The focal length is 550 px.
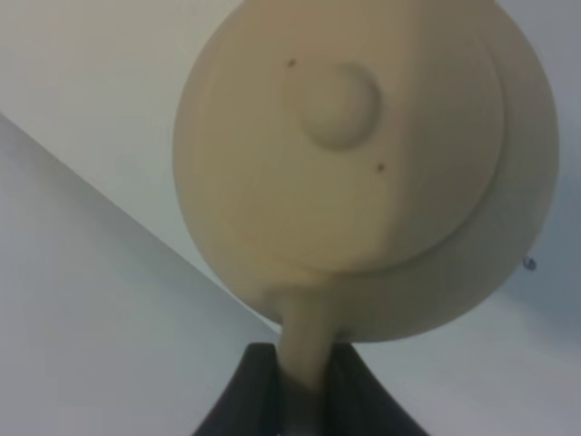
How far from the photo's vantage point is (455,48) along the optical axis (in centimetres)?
10.4

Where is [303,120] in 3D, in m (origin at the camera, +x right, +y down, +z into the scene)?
(0.003, -0.018, 0.103)

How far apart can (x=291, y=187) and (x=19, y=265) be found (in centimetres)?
31.3

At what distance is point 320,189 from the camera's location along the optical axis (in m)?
0.103

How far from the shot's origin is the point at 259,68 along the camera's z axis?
10.6 cm

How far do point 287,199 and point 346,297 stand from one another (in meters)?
0.022

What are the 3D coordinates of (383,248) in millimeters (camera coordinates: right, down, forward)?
(17, 6, 103)

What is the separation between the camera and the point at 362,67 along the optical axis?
102 millimetres

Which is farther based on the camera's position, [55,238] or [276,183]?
[55,238]

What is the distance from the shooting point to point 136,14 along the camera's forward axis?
27.7cm

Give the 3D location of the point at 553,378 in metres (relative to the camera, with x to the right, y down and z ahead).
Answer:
(0.131, 0.081, 0.277)

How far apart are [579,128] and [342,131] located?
0.148m

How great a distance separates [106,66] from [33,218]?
12.2 centimetres

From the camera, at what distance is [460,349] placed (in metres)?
0.304

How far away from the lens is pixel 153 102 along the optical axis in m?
0.304

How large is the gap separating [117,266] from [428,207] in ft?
1.002

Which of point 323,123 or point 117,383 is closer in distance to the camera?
point 323,123

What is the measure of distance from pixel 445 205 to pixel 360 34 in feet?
0.116

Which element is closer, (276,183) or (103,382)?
(276,183)

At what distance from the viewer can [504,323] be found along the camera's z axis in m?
0.277

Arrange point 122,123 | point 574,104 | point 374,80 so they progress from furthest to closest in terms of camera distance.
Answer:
point 122,123 > point 574,104 > point 374,80

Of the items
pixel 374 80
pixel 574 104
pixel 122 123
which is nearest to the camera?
pixel 374 80

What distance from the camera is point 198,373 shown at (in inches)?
15.12
